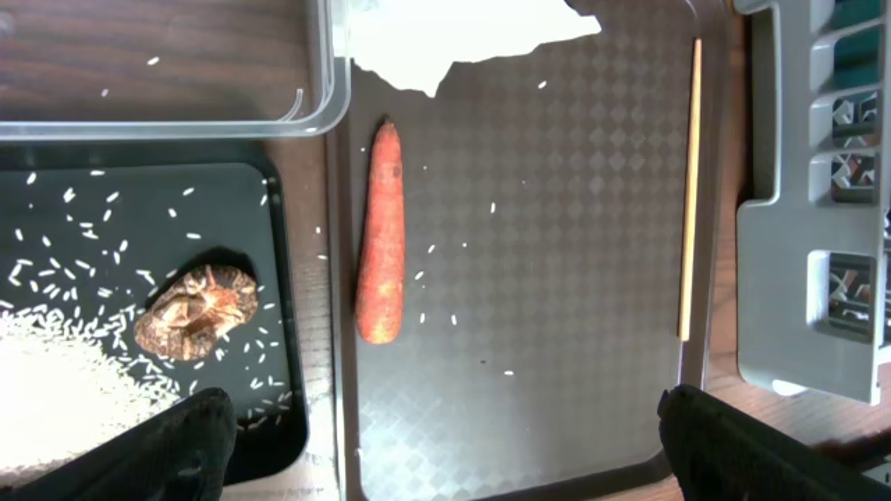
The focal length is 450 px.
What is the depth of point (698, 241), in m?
0.38
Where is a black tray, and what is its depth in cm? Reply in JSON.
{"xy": [496, 408], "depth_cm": 33.6}
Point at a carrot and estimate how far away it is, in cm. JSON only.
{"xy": [382, 266], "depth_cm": 27.6}
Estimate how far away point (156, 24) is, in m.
0.24
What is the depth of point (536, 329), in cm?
33.8
